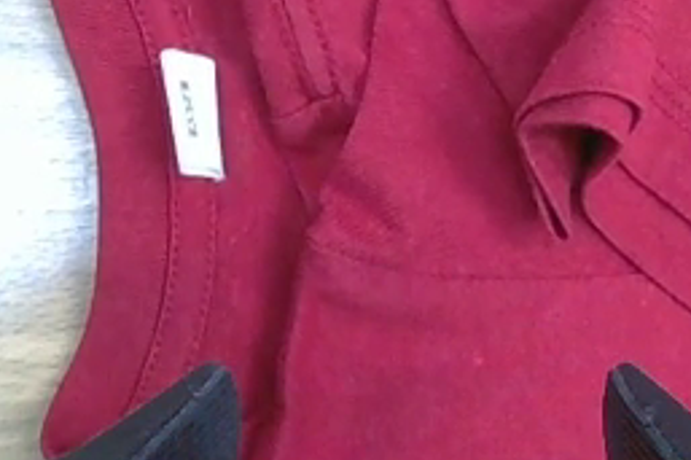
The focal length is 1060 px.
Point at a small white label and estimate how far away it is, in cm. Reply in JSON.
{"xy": [192, 79], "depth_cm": 22.6}
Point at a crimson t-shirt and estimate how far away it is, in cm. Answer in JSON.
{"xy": [627, 39], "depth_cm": 23.6}
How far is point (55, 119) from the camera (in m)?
0.230
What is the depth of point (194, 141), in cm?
22.6
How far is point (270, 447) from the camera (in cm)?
23.2
